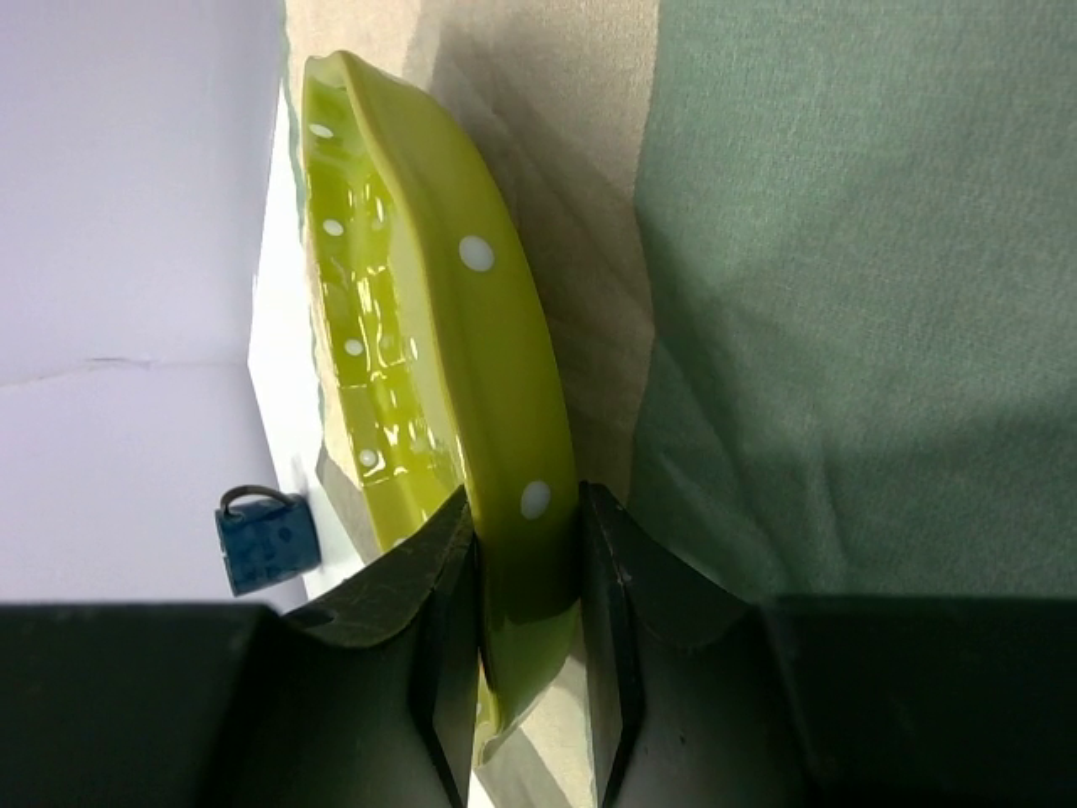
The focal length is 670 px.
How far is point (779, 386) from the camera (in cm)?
11.2
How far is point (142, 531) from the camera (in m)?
0.821
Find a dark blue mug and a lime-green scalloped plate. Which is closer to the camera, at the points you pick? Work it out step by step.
Dark blue mug: at (266, 534), depth ≈ 63.7 cm
Lime-green scalloped plate: at (440, 337), depth ≈ 11.4 cm
Depths: 11.4 < 63.7
Closer to the camera: lime-green scalloped plate
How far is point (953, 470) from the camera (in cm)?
9.0
